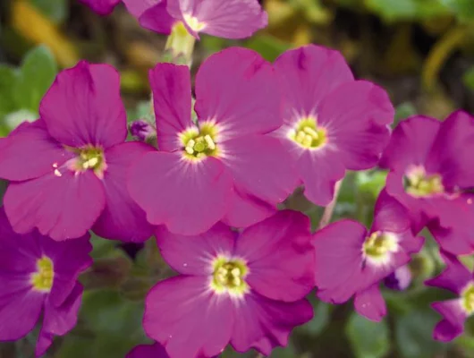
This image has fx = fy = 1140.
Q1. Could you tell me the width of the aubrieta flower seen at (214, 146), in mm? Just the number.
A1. 17

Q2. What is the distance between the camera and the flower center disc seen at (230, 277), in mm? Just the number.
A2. 109

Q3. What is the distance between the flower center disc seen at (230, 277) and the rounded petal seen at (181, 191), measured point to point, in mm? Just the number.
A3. 12

